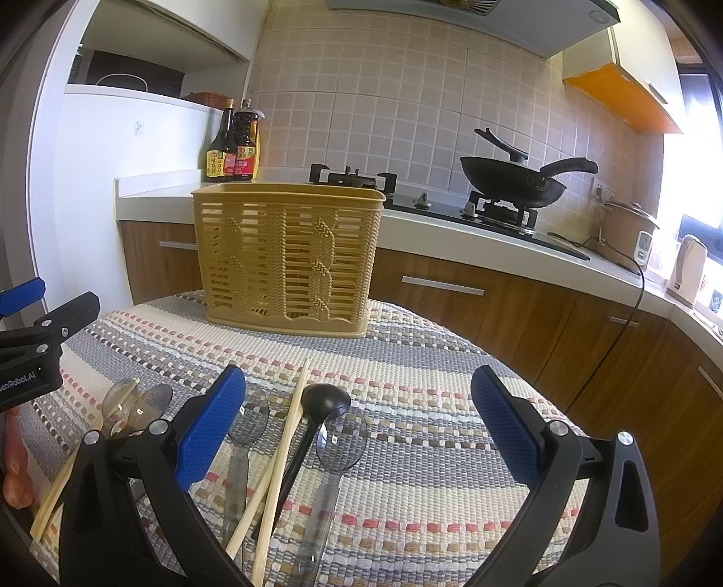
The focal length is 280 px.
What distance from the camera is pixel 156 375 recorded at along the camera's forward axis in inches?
7.79

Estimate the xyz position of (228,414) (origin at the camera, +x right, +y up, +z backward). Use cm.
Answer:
(-4.9, -4.5, -8.8)

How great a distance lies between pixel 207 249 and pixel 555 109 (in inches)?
49.36

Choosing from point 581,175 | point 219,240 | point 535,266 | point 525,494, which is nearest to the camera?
point 525,494

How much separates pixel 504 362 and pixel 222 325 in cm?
52.4

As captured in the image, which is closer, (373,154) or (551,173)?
(551,173)

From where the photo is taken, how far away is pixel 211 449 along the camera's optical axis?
0.235 ft

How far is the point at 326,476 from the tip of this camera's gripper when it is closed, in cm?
8.8

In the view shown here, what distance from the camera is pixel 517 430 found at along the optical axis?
6.8 cm

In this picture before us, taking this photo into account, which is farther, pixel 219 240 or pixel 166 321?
pixel 166 321

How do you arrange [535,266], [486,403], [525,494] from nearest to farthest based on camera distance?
1. [486,403]
2. [525,494]
3. [535,266]

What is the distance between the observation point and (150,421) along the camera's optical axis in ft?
0.502

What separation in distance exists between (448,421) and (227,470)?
17.1 centimetres

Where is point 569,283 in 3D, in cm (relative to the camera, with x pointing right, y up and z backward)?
(38.7, 1.9, -41.0)

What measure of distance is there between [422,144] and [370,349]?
0.849 m

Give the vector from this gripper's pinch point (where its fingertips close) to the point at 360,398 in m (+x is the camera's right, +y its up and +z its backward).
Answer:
(-0.001, -0.050, -0.090)

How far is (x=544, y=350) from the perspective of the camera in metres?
0.497

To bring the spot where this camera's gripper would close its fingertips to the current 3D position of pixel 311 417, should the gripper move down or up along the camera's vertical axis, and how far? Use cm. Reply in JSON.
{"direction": "down", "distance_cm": 5.5}

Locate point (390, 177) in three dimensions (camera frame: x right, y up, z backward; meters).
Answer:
(0.078, 0.302, -0.677)

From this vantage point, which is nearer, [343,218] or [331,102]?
[343,218]

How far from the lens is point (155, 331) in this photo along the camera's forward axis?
25.1cm

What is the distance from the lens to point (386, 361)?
0.267 meters

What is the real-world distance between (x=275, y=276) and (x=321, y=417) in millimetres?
138

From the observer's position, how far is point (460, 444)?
0.594 ft

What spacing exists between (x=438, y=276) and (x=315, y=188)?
0.824 feet

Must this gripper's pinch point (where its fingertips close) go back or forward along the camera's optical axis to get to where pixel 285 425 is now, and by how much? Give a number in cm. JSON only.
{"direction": "forward", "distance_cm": 4.8}

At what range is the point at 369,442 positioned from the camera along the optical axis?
181 millimetres
